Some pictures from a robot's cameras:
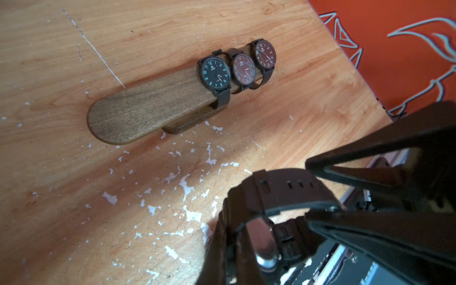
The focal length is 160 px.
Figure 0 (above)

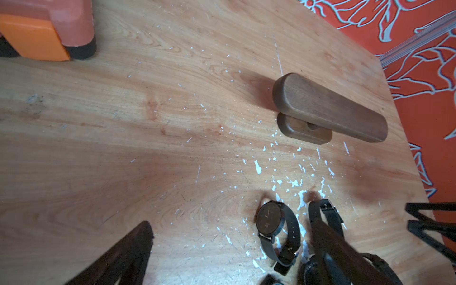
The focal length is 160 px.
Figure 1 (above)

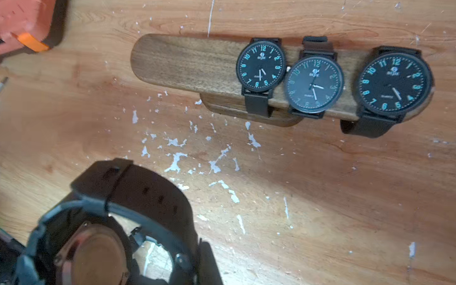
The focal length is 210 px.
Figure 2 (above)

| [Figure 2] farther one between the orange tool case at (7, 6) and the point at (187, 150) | The orange tool case at (7, 6) |
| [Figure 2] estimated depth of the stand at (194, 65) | 20.0 cm |
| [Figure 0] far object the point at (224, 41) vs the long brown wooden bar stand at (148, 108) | The point at (224, 41) |
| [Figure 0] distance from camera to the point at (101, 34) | 26.3 cm |
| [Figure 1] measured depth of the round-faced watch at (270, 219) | 19.9 cm |
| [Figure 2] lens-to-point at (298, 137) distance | 25.3 cm |
